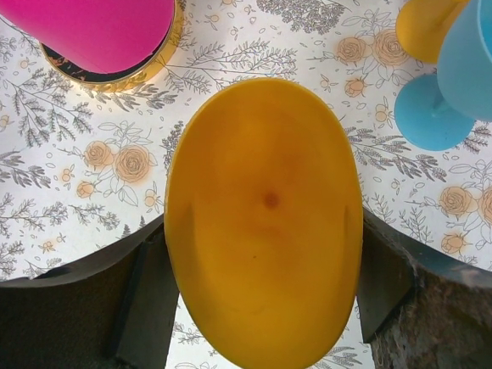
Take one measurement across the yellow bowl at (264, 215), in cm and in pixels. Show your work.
True size ≈ 6.4 cm
Opposite edges: (164, 223), (361, 223)
Size in pixels = 361 - 164 = 197 px
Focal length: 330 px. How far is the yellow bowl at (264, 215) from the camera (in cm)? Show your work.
Depth = focal length × true size / size in pixels = 330 × 6.4 / 197 = 10.7 cm
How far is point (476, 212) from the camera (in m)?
0.30
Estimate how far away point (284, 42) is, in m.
0.34
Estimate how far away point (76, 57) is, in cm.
18.9
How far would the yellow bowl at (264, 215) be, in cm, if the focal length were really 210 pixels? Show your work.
Depth = focal length × true size / size in pixels = 210 × 6.4 / 197 = 6.8 cm
